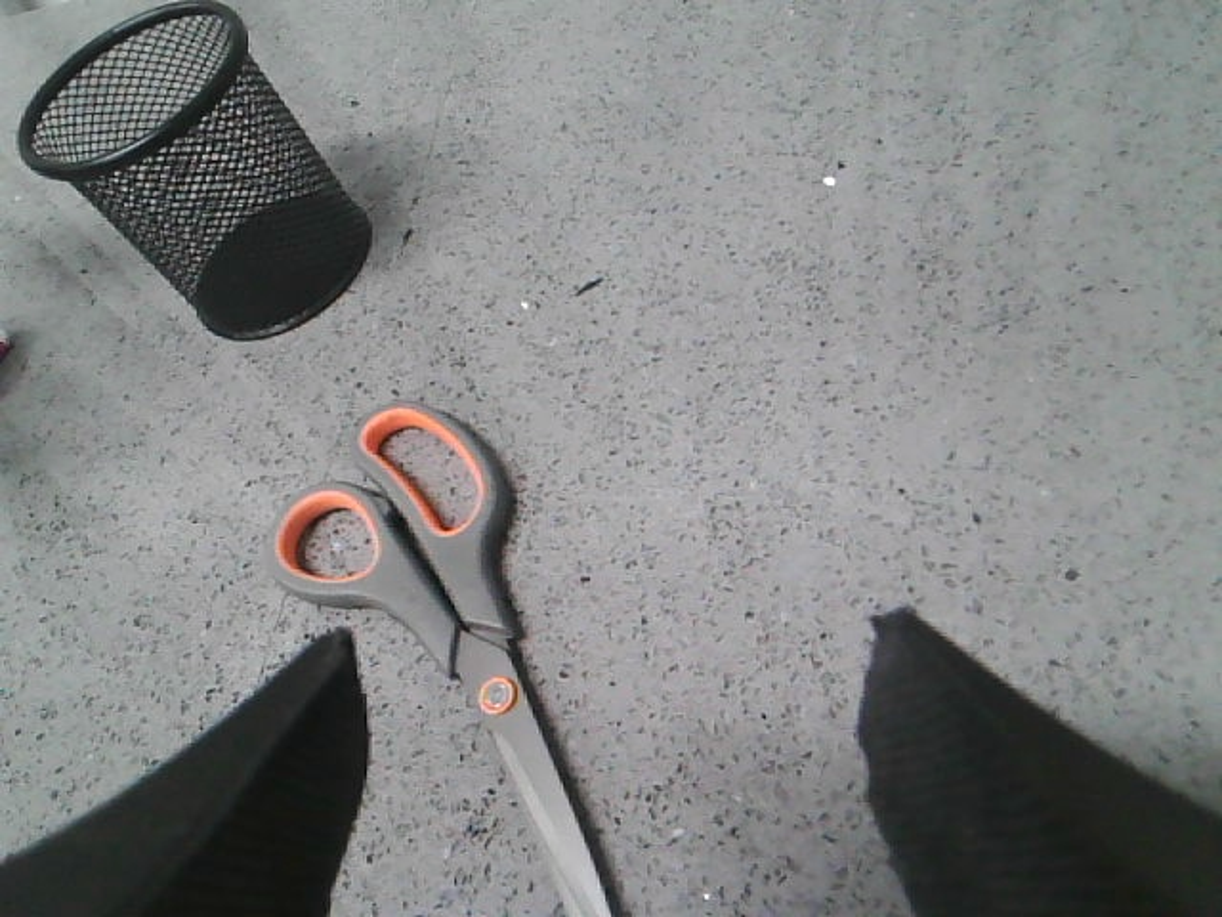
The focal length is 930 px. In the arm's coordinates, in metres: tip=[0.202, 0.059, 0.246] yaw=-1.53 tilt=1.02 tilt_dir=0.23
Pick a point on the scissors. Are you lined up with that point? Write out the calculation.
Scissors: pixel (430, 574)
Spot straight below the gripper: (802, 895)
Error right in the image ~ -0.101 m
Error up in the image ~ 0.098 m
Image right, in the arm's axes = (cos(yaw), sin(yaw)) = (cos(-1.53), sin(-1.53)) = (0.041, -0.999)
Image up, in the arm's axes = (-sin(yaw), cos(yaw)) = (0.999, 0.041)
Move = error right * image right + error up * image up = -0.101 * (0.041, -0.999) + 0.098 * (0.999, 0.041) = (0.094, 0.105) m
New position = tip + move = (0.202, 0.059) + (0.094, 0.105) = (0.296, 0.164) m
Distance to move = sqrt(0.094**2 + 0.105**2) = 0.141 m
Lined up (within 0.02 m)? 0.141 >= 0.02, so no
